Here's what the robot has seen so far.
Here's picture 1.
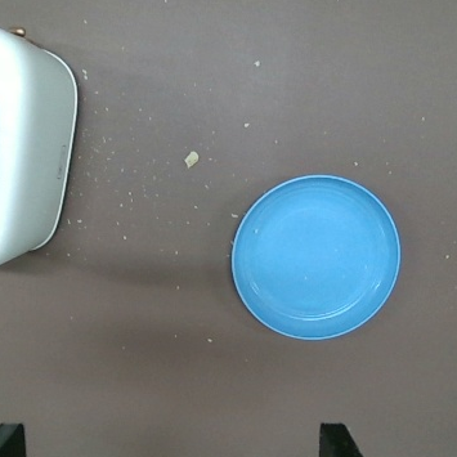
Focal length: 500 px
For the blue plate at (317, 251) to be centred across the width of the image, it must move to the left.
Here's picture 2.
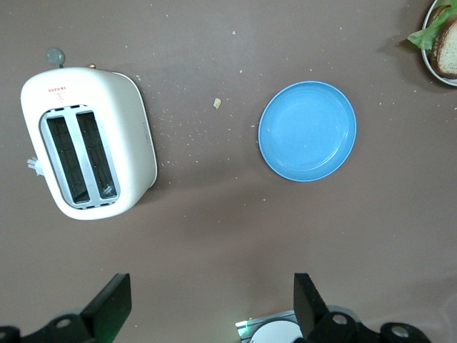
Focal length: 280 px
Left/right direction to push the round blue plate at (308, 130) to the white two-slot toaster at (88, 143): left.
